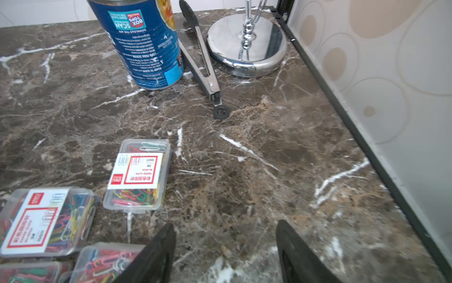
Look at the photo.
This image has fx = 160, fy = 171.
[request] Using the camera on my hand, how far up or down is the blue-labelled tin can from where I point in mm? Spell it out.
[reply] Up by one hundred fifteen millimetres
[request] What lateral offset do the fingertips have to make up to be aligned with the blue-labelled tin can in mm? Spell it out.
[reply] Left by ninety-four millimetres
[request] Distance from the jaw tips to the blue-labelled tin can along the approach axis in mm? Spell it out.
[reply] One hundred thirty-nine millimetres
